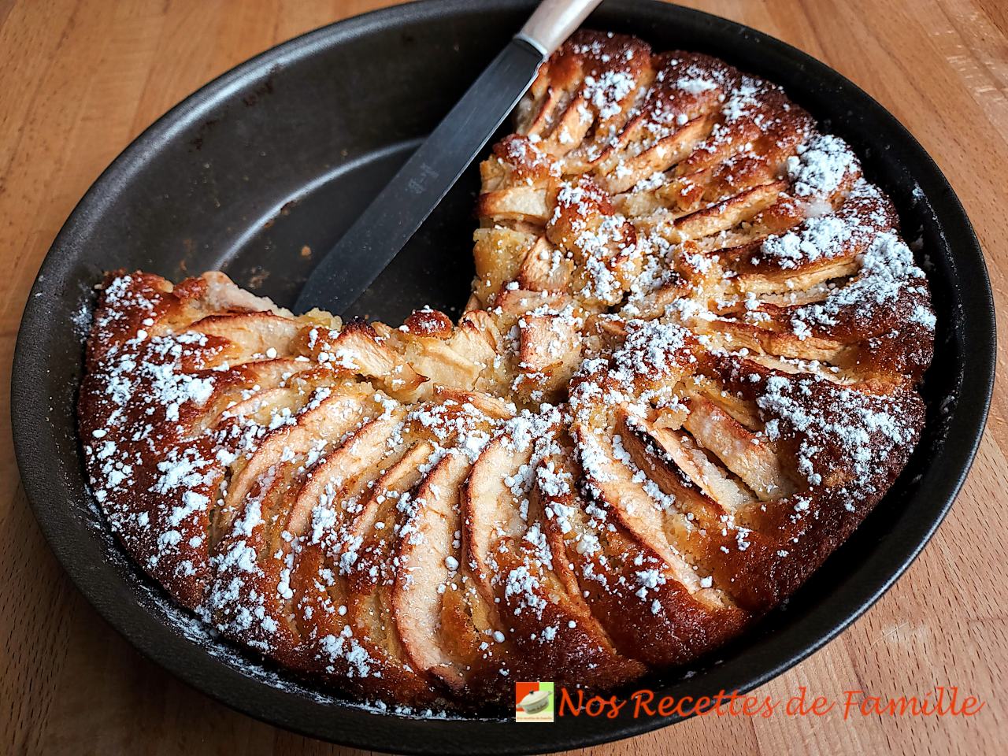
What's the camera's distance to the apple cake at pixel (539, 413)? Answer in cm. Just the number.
30.3
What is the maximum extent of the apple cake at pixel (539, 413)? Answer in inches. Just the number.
9.3
